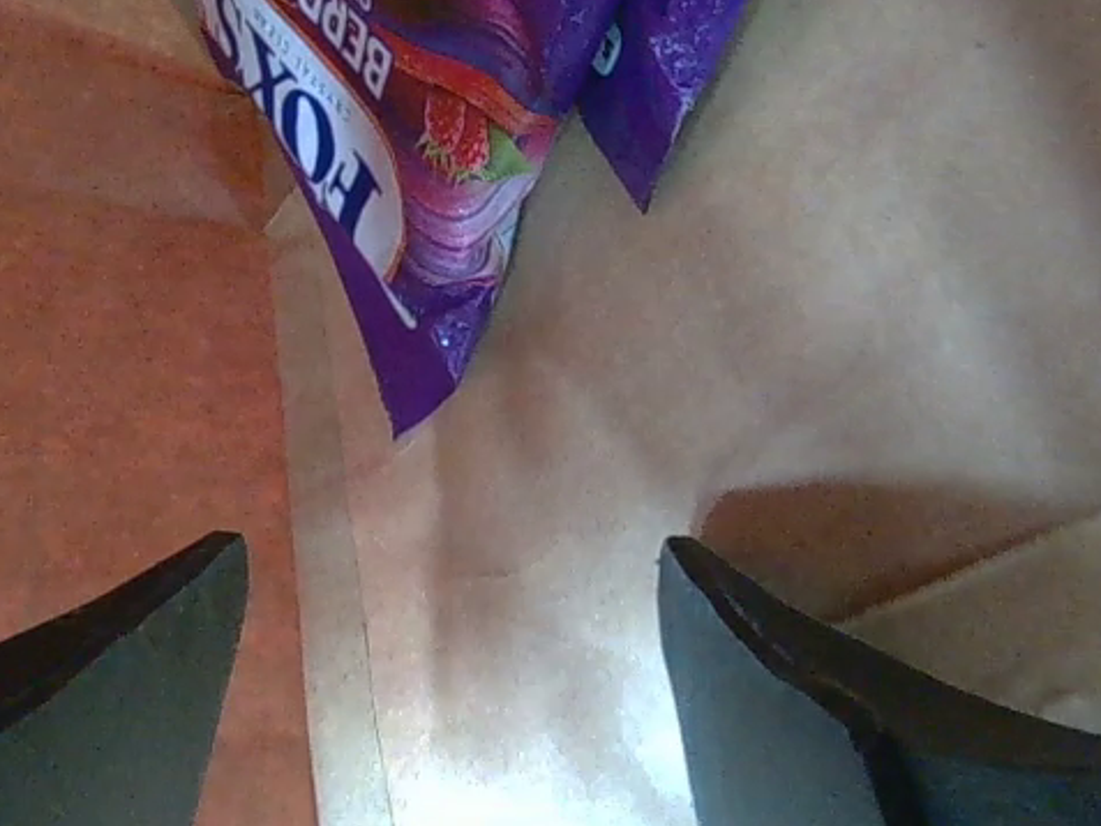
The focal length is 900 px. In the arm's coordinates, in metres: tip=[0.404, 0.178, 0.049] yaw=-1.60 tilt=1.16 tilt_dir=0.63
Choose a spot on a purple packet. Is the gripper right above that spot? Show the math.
Purple packet: at (682, 10)
Where the gripper would land: (602, 539)
Offset right in the picture ≈ 0.029 m
Offset up in the picture ≈ 0.085 m
Picture right, in the arm's axes = (cos(yaw), sin(yaw)) = (cos(-1.60), sin(-1.60)) = (-0.029, -1.000)
Picture up, in the arm's axes = (-sin(yaw), cos(yaw)) = (1.000, -0.029)
Move = offset right × picture right + offset up × picture up = 0.029 × (-0.029, -1.000) + 0.085 × (1.000, -0.029) = (0.084, -0.031) m
Target = tip + move = (0.404, 0.178) + (0.084, -0.031) = (0.488, 0.147) m
Distance to move = √(0.084² + (-0.031)²) = 0.090 m
Lined up (within 0.02 m)? 0.090 ≥ 0.02, so no
